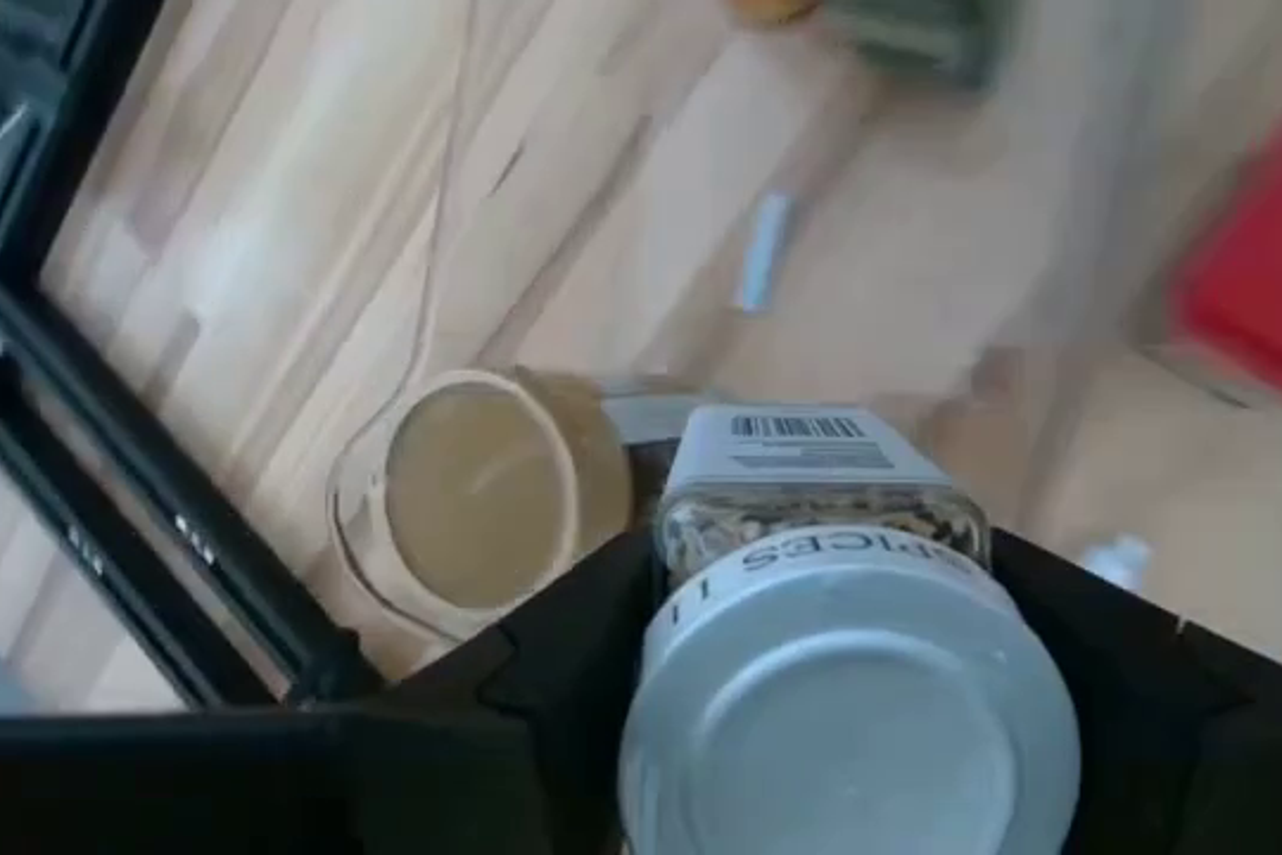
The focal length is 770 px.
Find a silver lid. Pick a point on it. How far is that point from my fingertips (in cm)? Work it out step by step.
Where the fingertips would meet: pixel (820, 569), depth: about 11.0 cm
Silver lid: pixel (820, 623), depth: about 6.6 cm
Ahead = object depth - fingertip depth = 6.6 - 11.0 = -4.4 cm
Right of the fingertips: about -0.4 cm
Down from the fingertips: about -0.3 cm
Distance = sqrt(ahead^2 + right^2 + down^2) = sqrt((-4.4)^2 + (-0.4)^2 + (-0.3)^2) = 4.4 cm
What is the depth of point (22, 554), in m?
0.39
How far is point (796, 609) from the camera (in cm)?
6.6
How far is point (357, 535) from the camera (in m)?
0.34
